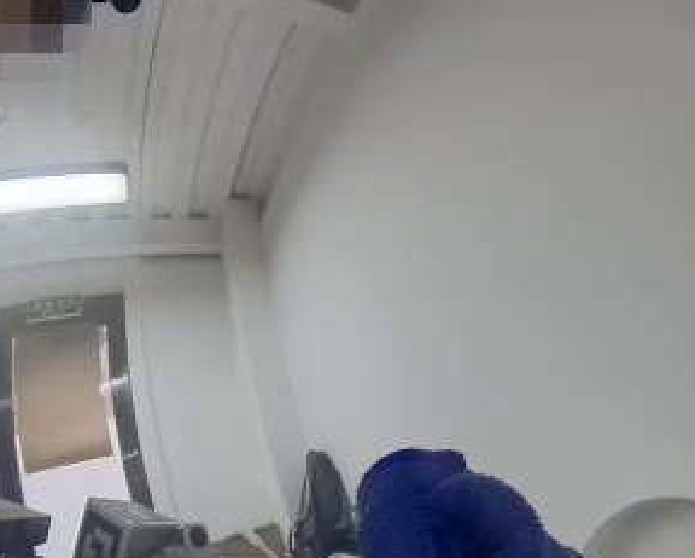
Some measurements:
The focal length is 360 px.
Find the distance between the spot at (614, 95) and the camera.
Depth: 47.6 centimetres.
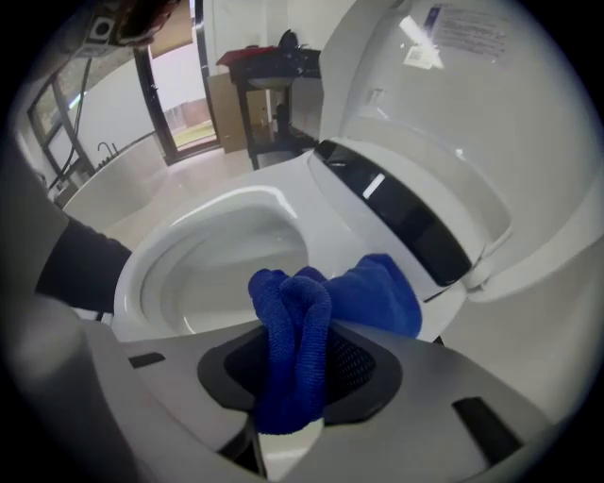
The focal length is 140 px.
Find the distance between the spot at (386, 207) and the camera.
Depth: 16.5 centimetres.
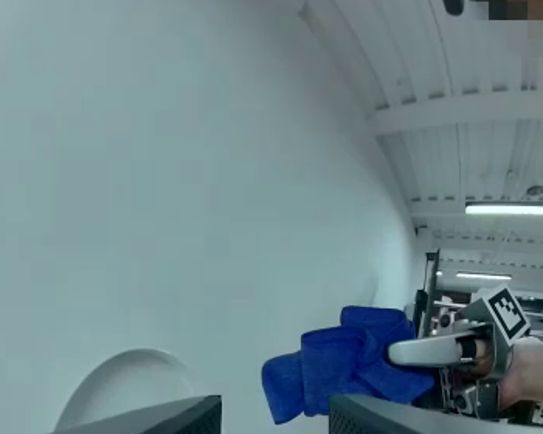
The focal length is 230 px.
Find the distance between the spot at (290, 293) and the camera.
Depth: 86.1 centimetres.
